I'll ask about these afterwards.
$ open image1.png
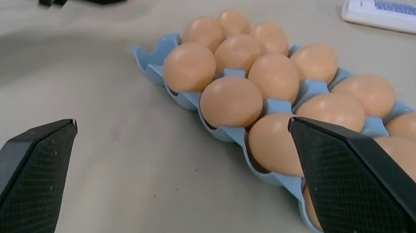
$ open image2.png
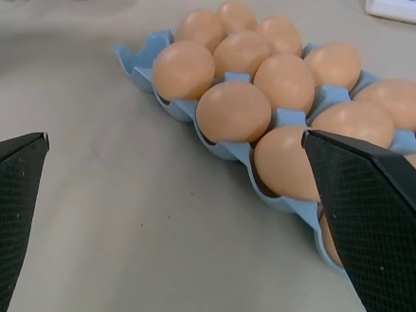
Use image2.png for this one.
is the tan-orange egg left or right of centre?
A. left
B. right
B.
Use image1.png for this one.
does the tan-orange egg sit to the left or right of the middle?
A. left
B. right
B.
